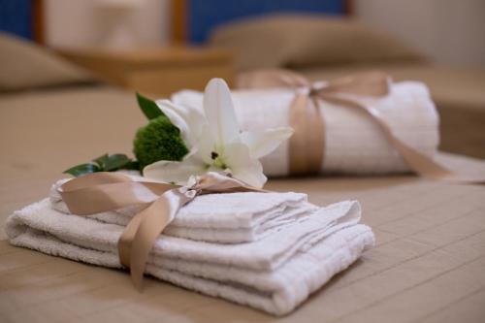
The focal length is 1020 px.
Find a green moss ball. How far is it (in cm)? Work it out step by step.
Pixel: (158, 143)
Edge pixels: (133, 148), (180, 137)
Apparent size = √((180 − 133)² + (148 − 137)²) = 48 px
Real size ≈ 5.8 cm
Distance from the camera = focal length × real size / apparent size = 1020 × 5.8 / 48 = 123.2 cm
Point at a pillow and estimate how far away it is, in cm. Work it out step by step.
Pixel: (307, 42)
Edge pixels: (210, 38), (421, 57)
Apparent size = √((421 − 210)² + (57 − 38)²) = 212 px
Real size ≈ 56.4 cm
Distance from the camera = focal length × real size / apparent size = 1020 × 56.4 / 212 = 271.4 cm
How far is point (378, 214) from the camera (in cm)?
125.1
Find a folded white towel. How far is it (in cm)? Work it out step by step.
Pixel: (215, 264)
Edge pixels: (9, 238), (352, 261)
Apparent size = √((352 − 9)² + (261 − 238)²) = 344 px
Real size ≈ 34.7 cm
Distance from the camera = focal length × real size / apparent size = 1020 × 34.7 / 344 = 102.9 cm
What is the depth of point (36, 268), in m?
1.084
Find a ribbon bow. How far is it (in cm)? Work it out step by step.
Pixel: (342, 97)
Edge pixels: (240, 76), (484, 180)
Apparent size = √((484 − 240)² + (180 − 76)²) = 265 px
Real size ≈ 36.9 cm
Distance from the camera = focal length × real size / apparent size = 1020 × 36.9 / 265 = 142.0 cm
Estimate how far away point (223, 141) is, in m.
1.170
